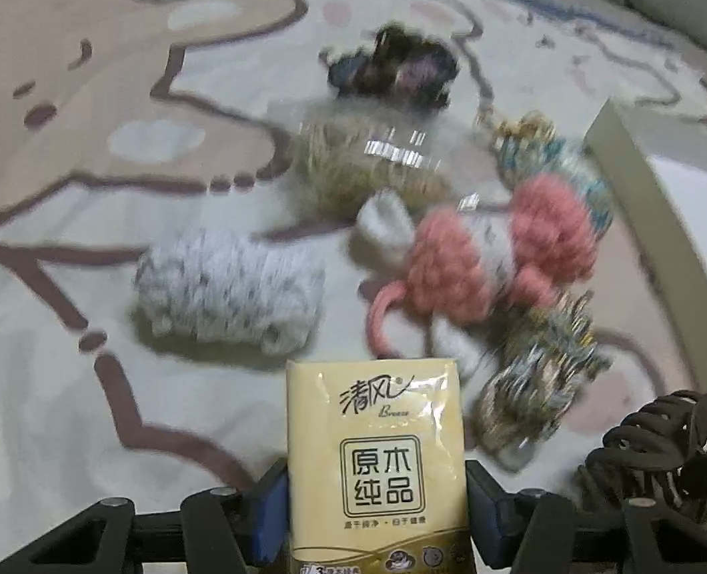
Q1. Estimate the distance between the camera and point 621,428. I need it in cm. Number only.
A1. 19.3

Q2. Please estimate how far point 265,483 lies from point 41,255. I need it in cm. Number only.
A2. 18.8

Q3. Which one is less deep in the scene, point 320,209 or point 265,483?
A3. point 265,483

Q4. I wonder if point 202,198 is further away from the camera than point 41,255. Return a boolean.
A4. true

